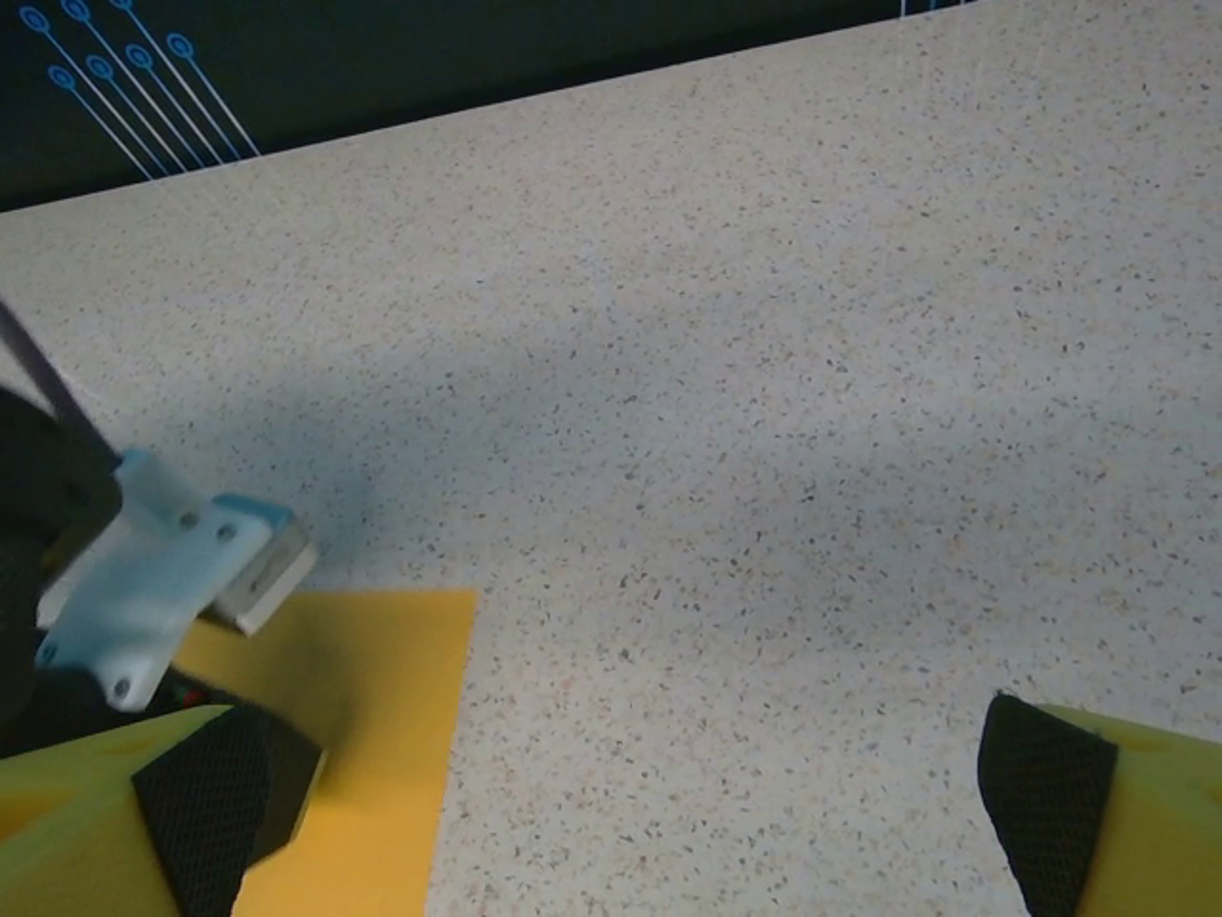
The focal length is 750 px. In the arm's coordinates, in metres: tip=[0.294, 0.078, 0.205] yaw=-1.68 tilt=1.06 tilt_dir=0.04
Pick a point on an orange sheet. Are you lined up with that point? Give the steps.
Orange sheet: at (371, 765)
Going straight down, the gripper lands at: (769, 879)
Error right in the picture ≈ -0.159 m
Error up in the picture ≈ 0.045 m
Picture right, in the arm's axes = (cos(yaw), sin(yaw)) = (cos(-1.68), sin(-1.68)) = (-0.109, -0.994)
Picture up, in the arm's axes = (-sin(yaw), cos(yaw)) = (0.994, -0.109)
Move = error right × picture right + error up × picture up = -0.159 × (-0.109, -0.994) + 0.045 × (0.994, -0.109) = (0.062, 0.153) m
Target = tip + move = (0.294, 0.078) + (0.062, 0.153) = (0.356, 0.231) m
Distance to move = √(0.062² + 0.153²) = 0.165 m
Lined up (within 0.02 m)? 0.165 ≥ 0.02, so no
